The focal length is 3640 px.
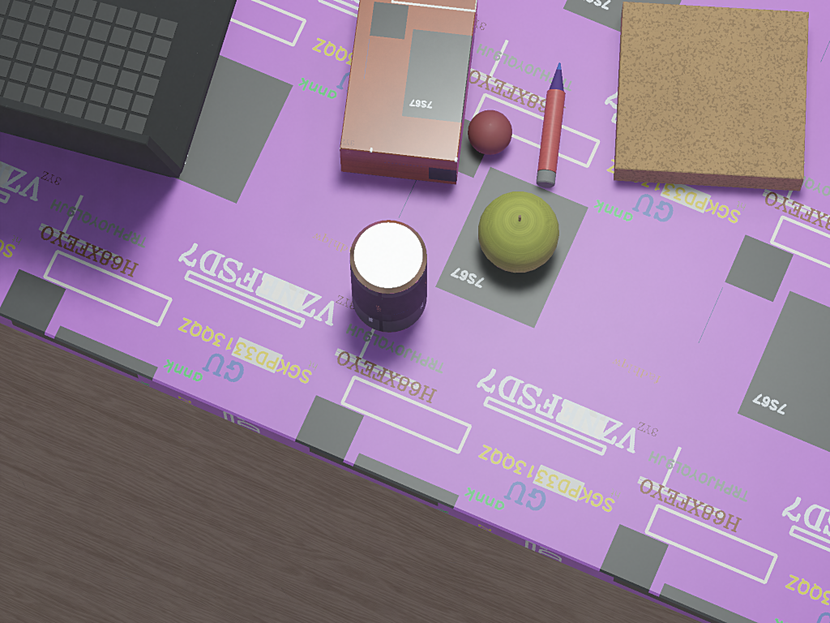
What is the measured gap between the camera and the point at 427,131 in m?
3.191

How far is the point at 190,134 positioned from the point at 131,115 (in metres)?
0.055

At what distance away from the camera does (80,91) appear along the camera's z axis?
325.5cm

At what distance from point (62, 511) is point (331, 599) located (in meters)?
0.323

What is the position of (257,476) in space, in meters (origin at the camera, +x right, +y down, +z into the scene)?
(-0.179, 0.188, 4.140)

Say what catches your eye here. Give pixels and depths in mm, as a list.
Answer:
- box (712, 96): 3231 mm

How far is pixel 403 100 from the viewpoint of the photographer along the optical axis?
319.9 centimetres

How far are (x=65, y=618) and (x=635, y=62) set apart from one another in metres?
1.180

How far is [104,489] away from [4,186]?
0.947 m

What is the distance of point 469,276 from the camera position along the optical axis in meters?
3.216

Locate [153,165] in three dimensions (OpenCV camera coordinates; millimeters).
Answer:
(-229, -127, 3185)

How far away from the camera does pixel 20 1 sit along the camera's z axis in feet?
10.766

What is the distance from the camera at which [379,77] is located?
3.206 meters

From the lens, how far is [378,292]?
121.62 inches

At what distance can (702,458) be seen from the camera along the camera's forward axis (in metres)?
3.167
